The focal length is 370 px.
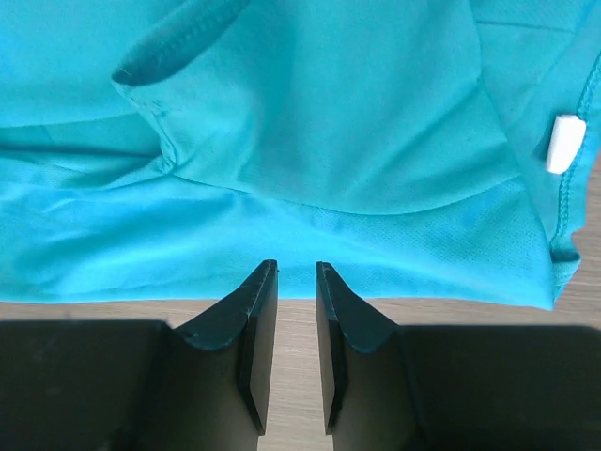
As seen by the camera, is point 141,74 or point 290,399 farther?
point 290,399

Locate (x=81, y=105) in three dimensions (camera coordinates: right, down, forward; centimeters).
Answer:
(-11.2, -6.1, 18.5)

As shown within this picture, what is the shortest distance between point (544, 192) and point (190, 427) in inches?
8.27

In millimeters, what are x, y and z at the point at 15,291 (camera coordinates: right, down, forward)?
(-195, 45, 248)

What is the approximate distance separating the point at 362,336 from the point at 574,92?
0.568 feet

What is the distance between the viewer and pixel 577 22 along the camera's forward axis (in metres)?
0.157

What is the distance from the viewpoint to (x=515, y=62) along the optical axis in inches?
6.49

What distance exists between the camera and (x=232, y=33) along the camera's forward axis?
14.8cm

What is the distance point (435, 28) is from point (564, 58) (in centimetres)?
6.4

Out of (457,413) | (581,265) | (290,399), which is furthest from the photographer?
(290,399)

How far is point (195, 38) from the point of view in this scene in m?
0.146

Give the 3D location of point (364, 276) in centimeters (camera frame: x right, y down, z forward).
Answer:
(3.9, 3.2, 23.1)

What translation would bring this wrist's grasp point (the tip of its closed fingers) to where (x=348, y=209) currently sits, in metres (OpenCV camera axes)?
(0.026, -0.026, 0.036)

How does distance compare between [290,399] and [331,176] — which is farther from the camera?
[290,399]

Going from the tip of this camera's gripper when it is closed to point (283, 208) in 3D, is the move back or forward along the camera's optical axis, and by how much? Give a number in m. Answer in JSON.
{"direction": "forward", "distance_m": 0.051}

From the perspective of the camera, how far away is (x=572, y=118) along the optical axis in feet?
0.572

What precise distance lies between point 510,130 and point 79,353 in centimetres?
20.1

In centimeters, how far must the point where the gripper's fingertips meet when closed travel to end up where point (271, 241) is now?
7.4

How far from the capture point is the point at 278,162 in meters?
0.184

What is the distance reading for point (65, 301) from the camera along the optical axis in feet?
0.830

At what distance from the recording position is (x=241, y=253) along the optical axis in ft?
0.752

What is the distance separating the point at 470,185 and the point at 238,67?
118 mm

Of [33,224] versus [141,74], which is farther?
[33,224]

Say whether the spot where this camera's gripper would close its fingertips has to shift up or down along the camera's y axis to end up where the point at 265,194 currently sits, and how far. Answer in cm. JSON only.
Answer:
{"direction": "up", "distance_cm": 3.3}

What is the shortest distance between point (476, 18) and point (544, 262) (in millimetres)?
121

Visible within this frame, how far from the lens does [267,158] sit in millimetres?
180

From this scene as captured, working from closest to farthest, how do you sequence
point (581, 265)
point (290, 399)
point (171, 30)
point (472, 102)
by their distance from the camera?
point (171, 30)
point (472, 102)
point (581, 265)
point (290, 399)
